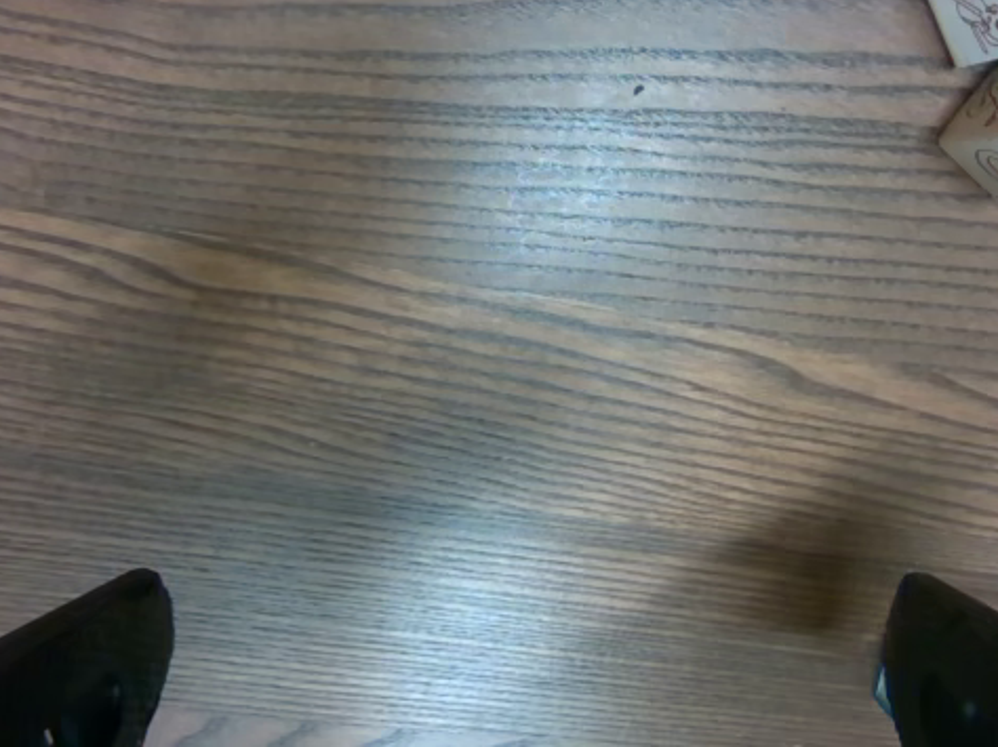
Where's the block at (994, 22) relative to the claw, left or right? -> right
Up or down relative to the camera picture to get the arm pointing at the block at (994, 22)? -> up
